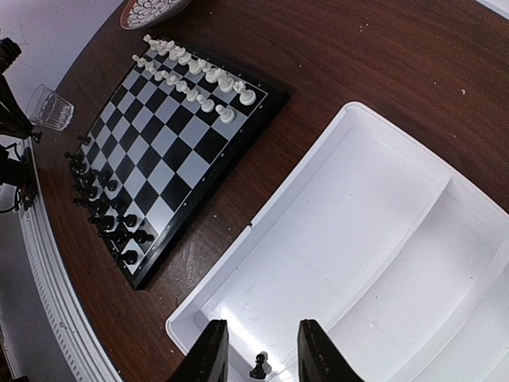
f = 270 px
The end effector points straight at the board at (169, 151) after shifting 10.7 centimetres left and 0.6 centimetres up.
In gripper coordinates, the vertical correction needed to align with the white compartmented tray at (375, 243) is 4.0 centimetres down.
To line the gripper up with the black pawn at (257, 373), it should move 0.3 centimetres left and 15.3 centimetres down.
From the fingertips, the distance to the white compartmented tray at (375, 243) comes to 15.5 centimetres.
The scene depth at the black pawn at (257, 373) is 21.0 centimetres.
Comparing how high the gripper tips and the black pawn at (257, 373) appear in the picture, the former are higher.
